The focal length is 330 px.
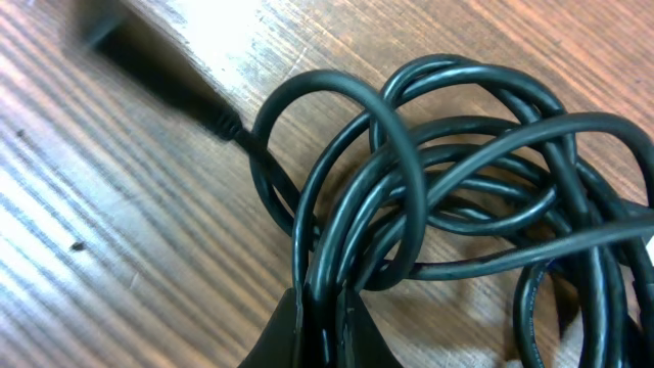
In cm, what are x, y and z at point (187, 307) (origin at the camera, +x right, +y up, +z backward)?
(-4.9, -4.4, -11.8)

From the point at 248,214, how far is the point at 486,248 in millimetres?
89

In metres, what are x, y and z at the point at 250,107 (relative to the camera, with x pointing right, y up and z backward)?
(-0.027, 0.028, -0.124)

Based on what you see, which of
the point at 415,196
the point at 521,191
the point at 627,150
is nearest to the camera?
the point at 415,196

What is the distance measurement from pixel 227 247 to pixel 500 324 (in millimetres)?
104

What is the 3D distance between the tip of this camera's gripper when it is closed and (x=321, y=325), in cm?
1.0

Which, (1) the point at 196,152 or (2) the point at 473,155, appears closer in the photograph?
(2) the point at 473,155

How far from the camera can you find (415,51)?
12.8 centimetres

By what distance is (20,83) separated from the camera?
0.12 metres

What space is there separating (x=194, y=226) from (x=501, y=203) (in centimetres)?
11.2

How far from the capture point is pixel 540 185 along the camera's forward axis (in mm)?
107

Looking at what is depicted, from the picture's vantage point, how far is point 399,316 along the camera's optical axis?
0.394ft

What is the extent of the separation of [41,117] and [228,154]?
0.07 m

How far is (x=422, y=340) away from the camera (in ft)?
0.39

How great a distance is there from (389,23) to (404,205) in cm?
7.3

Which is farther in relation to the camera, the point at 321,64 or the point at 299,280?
the point at 321,64

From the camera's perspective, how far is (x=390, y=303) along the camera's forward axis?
4.74 inches

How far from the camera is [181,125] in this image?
12.3 cm

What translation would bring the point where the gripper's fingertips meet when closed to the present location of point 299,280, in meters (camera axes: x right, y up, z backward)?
(-0.007, 0.005, -0.007)

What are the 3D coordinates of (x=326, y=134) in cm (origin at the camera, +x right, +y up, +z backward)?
(0.1, 1.8, -12.5)

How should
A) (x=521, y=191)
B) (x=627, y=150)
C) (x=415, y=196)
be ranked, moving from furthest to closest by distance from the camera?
(x=627, y=150), (x=521, y=191), (x=415, y=196)

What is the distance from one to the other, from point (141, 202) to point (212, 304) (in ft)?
0.15

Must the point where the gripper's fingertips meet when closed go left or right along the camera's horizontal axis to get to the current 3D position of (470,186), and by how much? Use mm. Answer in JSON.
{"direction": "right", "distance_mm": 48}

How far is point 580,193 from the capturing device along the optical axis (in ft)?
0.31

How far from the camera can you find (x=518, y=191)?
10.7 centimetres

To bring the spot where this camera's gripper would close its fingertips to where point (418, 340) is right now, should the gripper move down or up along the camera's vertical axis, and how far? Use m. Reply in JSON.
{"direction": "down", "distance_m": 0.022}
